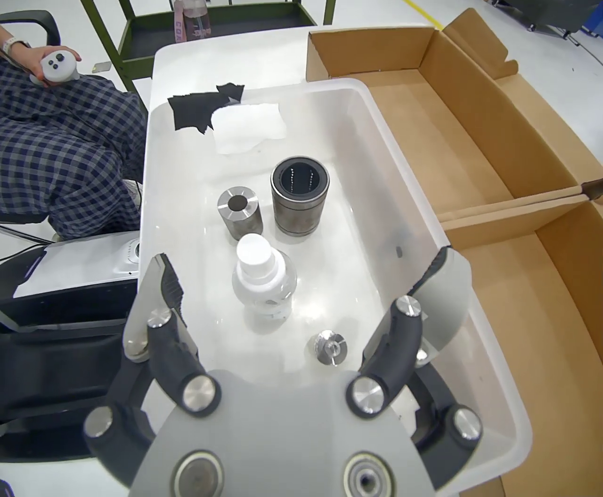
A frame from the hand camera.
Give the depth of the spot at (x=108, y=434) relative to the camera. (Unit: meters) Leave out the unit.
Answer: 0.058
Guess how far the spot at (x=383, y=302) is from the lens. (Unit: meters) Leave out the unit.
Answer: 0.217
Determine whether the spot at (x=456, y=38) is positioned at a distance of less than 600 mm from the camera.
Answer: Yes.
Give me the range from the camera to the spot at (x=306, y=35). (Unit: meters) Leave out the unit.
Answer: 0.425
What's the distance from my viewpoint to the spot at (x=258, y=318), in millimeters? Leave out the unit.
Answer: 216
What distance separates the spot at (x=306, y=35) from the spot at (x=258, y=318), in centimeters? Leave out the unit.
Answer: 53.0
